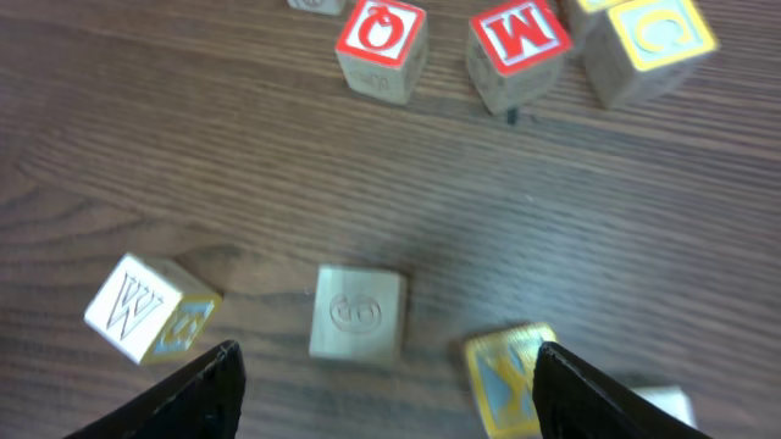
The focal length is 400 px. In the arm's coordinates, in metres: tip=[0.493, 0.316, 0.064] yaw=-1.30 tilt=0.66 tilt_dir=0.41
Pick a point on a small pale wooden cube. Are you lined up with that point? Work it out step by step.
Small pale wooden cube: pixel (153, 306)
Where the gripper would land, going straight down: (398, 348)
Error right in the image ≈ -0.091 m
Error up in the image ≈ 0.013 m
Image right, in the arm's axes = (cos(yaw), sin(yaw)) = (cos(-1.30), sin(-1.30)) = (0.267, -0.964)
Image up, in the arm's axes = (-sin(yaw), cos(yaw)) = (0.964, 0.267)
Move = error right × image right + error up × image up = -0.091 × (0.267, -0.964) + 0.013 × (0.964, 0.267) = (-0.012, 0.091) m
New position = tip + move = (0.493, 0.316) + (-0.012, 0.091) = (0.481, 0.407) m
Length of the move = √((-0.012)² + 0.091²) = 0.092 m
Lined up (within 0.02 m)? 0.092 ≥ 0.02, so no
